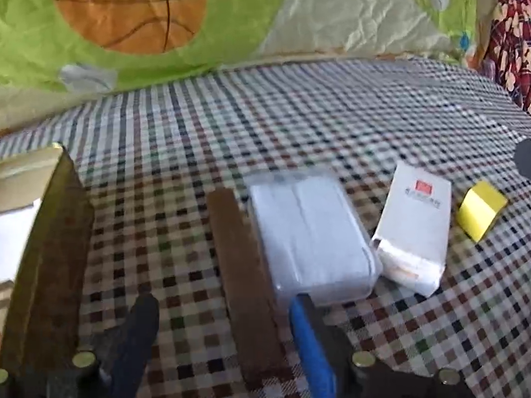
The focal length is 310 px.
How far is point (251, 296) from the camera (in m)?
0.118
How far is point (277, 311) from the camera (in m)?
0.130
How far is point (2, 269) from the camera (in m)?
0.157
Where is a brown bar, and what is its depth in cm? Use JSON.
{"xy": [246, 286], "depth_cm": 12.1}
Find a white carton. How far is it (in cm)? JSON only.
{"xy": [410, 239], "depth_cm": 12.6}
